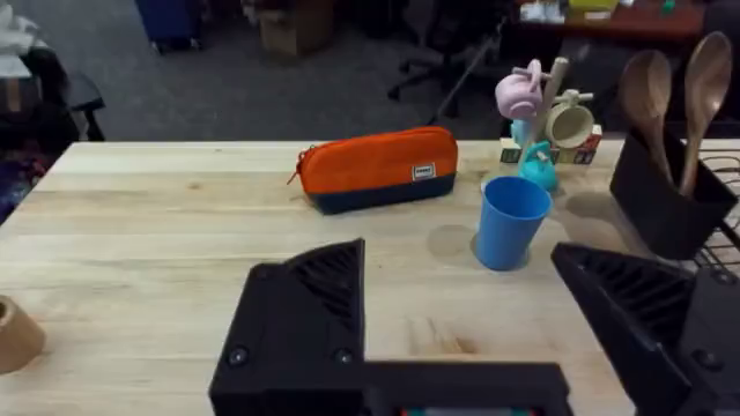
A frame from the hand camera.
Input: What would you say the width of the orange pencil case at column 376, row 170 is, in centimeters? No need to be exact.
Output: 10
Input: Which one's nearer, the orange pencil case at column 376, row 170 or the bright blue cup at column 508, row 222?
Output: bright blue cup
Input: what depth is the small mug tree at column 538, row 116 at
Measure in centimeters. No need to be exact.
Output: 55
